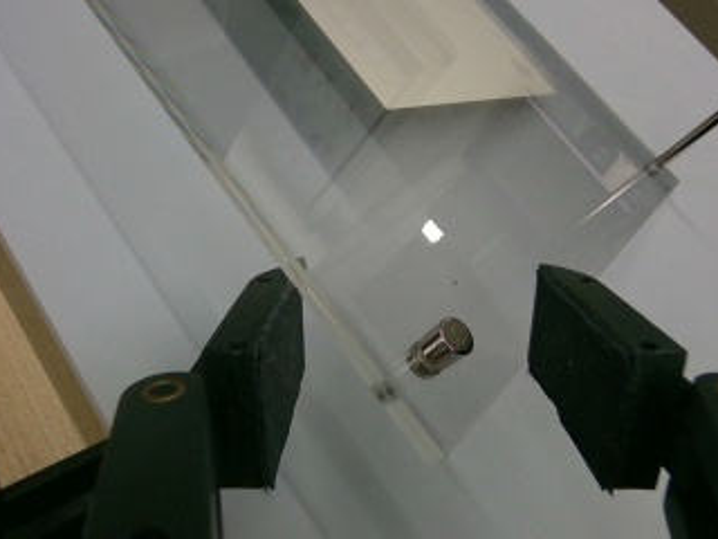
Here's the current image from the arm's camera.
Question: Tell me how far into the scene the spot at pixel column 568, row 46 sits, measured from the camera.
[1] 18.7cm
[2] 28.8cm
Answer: [2] 28.8cm

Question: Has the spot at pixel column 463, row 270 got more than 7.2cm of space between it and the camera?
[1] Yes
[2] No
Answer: [1] Yes

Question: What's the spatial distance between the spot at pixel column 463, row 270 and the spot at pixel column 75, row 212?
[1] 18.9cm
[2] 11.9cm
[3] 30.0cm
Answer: [2] 11.9cm

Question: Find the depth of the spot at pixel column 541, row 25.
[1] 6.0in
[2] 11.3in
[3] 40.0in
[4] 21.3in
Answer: [2] 11.3in

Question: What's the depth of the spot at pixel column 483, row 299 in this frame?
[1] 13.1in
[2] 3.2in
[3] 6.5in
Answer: [3] 6.5in

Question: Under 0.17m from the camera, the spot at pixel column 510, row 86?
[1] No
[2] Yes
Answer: [1] No

